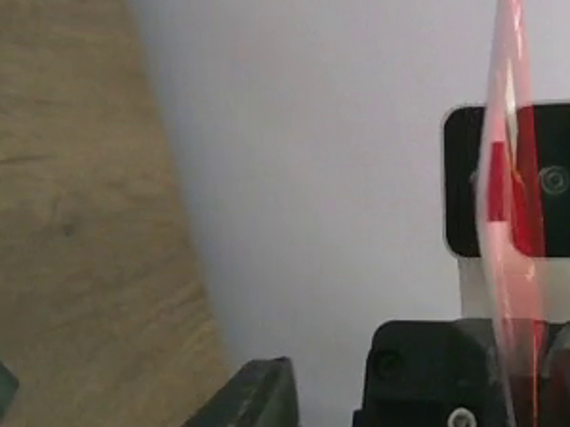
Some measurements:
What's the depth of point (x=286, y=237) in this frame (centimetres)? 75.9 centimetres
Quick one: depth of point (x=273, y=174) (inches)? 29.7 inches
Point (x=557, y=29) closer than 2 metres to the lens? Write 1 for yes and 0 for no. 1
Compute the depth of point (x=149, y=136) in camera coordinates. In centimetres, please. 70.8 centimetres
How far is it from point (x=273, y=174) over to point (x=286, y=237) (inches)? 2.5 inches
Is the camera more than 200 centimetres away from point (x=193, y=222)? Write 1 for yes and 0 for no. 0
